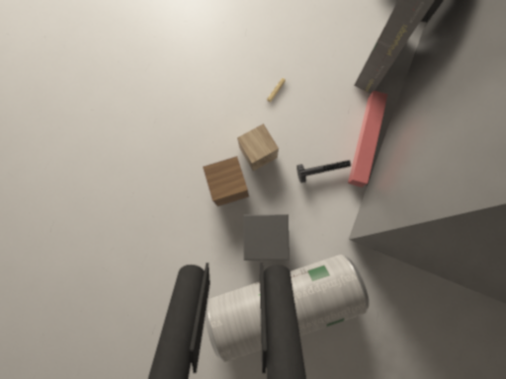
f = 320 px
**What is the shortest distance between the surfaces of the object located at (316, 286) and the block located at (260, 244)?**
Around 0.010 metres

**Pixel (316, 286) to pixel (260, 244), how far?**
Around 0.059 metres

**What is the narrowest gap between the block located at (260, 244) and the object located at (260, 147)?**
Around 0.051 metres

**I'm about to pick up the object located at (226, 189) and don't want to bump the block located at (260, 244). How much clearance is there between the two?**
Around 0.022 metres

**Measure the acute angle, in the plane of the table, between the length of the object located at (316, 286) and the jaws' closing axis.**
Around 18°

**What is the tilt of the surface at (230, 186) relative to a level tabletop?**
Around 0°

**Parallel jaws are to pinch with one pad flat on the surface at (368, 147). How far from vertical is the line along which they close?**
Around 0°

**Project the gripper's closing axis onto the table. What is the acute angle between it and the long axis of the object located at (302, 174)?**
Around 12°

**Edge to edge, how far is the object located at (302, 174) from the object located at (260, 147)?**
Around 0.022 metres

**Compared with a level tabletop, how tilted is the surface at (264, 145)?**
Around 0°

